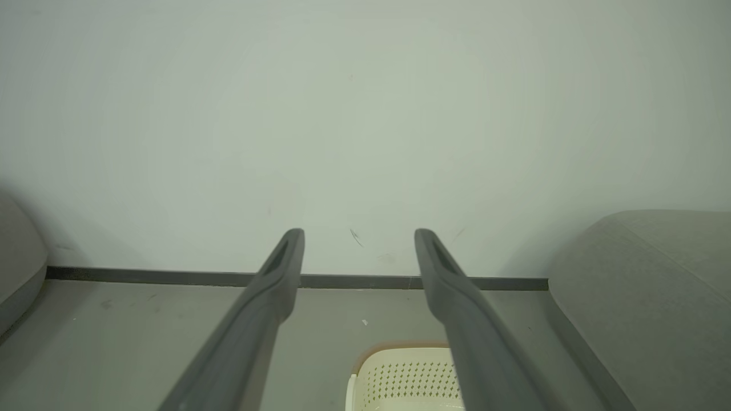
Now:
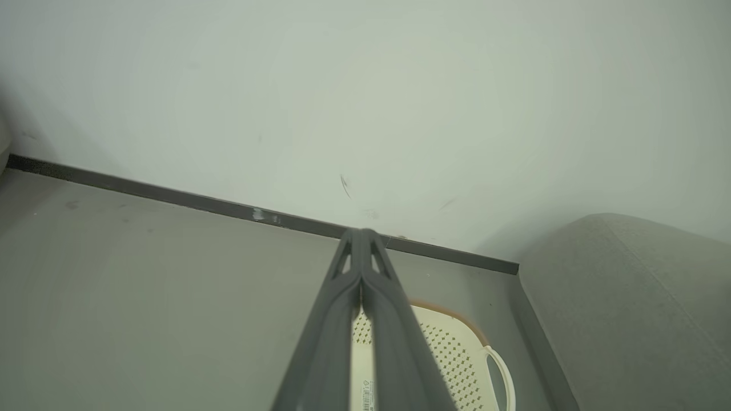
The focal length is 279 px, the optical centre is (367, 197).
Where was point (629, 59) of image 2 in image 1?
[594, 64]
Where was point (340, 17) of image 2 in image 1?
[318, 92]
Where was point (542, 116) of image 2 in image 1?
[527, 134]
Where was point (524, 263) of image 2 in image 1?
[552, 277]
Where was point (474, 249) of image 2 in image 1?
[498, 272]
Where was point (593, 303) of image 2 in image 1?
[629, 309]
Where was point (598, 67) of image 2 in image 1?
[567, 78]
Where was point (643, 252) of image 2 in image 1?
[665, 244]
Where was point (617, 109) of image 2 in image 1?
[598, 110]
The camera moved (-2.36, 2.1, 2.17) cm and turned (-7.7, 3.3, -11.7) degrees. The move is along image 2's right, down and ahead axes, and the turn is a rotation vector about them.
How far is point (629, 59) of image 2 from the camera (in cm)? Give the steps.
Match in image 1: (594, 64)
Lens distortion: too large to triangulate
Depth ≈ 45.9 cm
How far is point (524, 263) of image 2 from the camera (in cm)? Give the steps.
Match in image 1: (552, 277)
Lens distortion: small
With the camera's turn undone = (552, 277) rotated by (7.7, -3.3, 11.7) degrees = (509, 267)
Disparity in x = 509 - 524 = -15 px
Pixels from centre = 509 - 367 = 142 px
Depth = (focal length · move right - pixels from centre · move ahead) / disparity = (279 · (-2.36) - 142 · 2.17) / (-15) = (-658.44 - 308.14) / (-15) = -966.58 / (-15) = 64.4 cm
